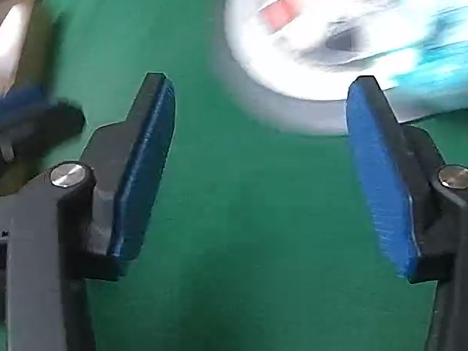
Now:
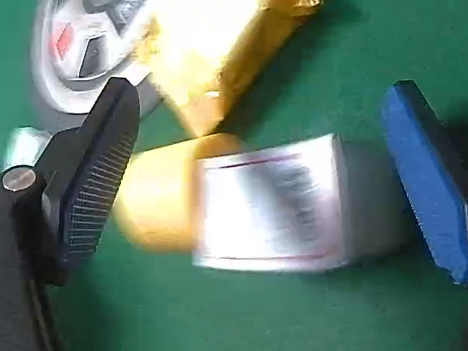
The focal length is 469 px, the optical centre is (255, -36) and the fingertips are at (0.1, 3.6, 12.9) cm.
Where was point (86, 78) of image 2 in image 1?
[320, 61]
